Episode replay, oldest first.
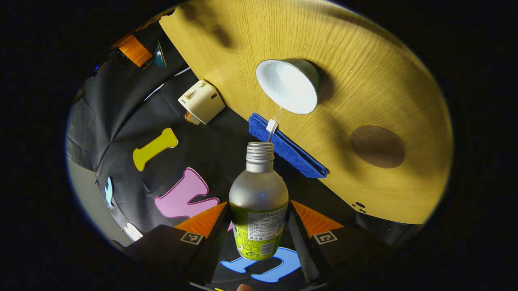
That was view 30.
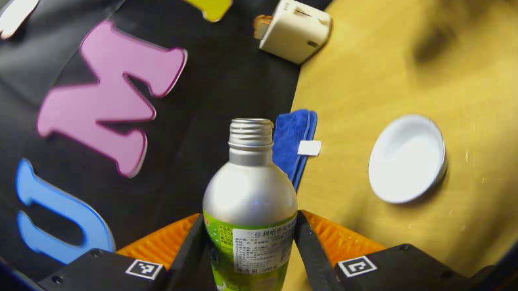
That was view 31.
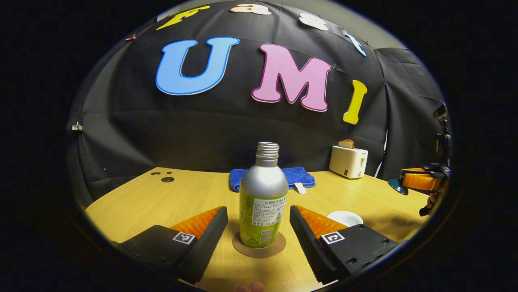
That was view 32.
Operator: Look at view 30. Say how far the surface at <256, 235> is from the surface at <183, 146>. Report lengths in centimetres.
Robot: ~59.6cm
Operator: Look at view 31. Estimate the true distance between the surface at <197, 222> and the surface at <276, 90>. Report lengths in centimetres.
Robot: ~53.6cm
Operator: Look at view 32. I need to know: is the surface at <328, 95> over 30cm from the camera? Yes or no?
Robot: yes
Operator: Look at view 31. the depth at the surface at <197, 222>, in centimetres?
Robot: ~12.7cm
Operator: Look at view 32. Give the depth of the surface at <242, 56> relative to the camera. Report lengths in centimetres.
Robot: ~41.8cm
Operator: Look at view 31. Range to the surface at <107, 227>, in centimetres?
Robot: ~40.2cm
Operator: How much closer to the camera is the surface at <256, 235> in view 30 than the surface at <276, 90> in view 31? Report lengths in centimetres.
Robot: 49.9cm
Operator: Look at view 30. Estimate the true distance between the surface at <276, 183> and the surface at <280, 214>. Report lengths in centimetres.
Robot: ~3.5cm
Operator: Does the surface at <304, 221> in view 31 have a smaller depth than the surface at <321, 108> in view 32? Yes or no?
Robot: yes
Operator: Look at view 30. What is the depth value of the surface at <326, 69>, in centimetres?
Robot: ~12.8cm
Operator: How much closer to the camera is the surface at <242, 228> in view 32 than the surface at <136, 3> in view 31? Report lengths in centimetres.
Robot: 27.1cm
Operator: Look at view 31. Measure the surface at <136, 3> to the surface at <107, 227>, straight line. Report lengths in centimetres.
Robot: ~76.2cm
